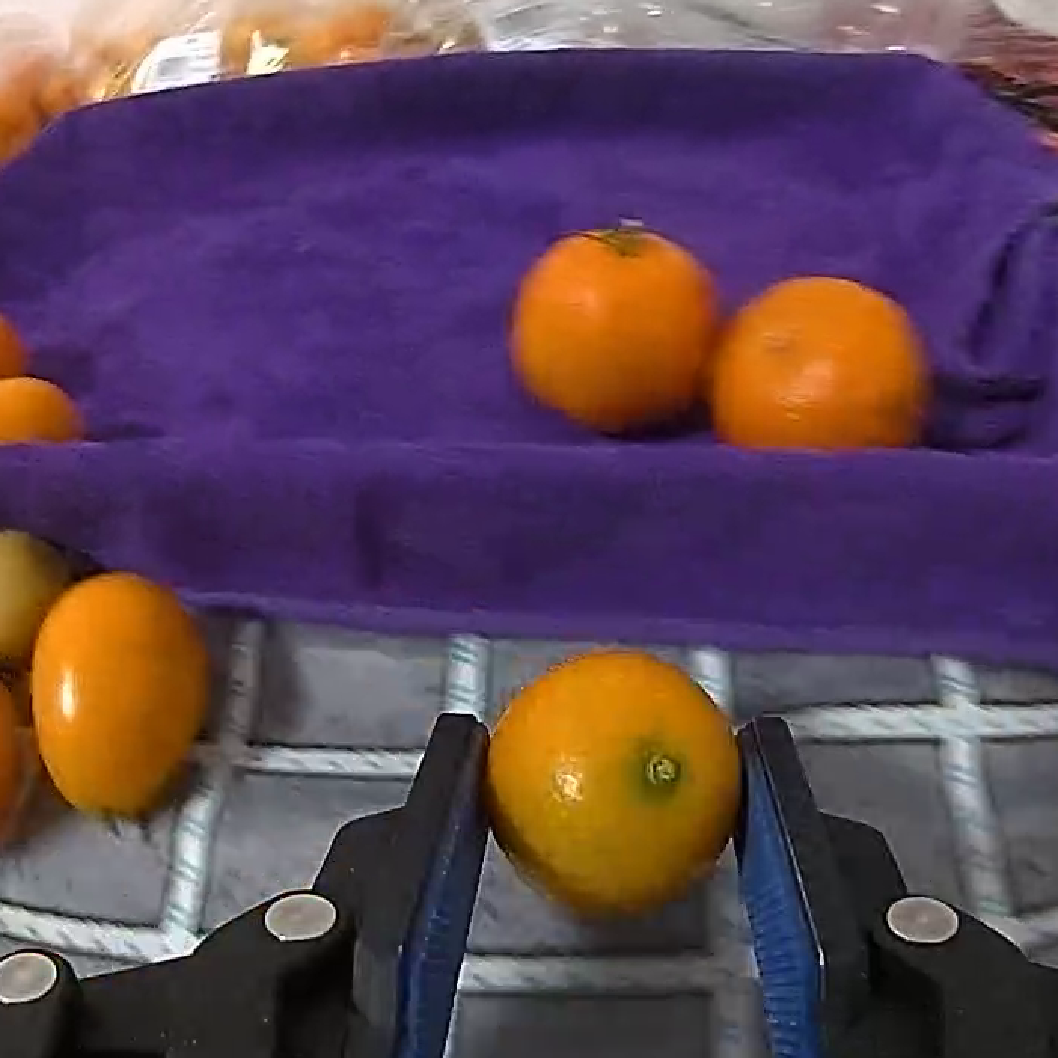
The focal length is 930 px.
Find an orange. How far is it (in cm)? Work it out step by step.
Pixel: (614, 784)
Edge pixels: (522, 691), (704, 873)
Size in pixels = sqrt((704 - 522)**2 + (873 - 691)**2) = 257 px
Actual size ~ 3.0 cm
Depth = focal length * actual size / size in pixels = 930 * 3.0 / 257 = 10.9 cm
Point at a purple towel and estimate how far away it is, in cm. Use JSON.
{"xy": [272, 281], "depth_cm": 24.9}
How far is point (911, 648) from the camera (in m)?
0.151
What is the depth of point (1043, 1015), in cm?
6.2
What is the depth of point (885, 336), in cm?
16.2
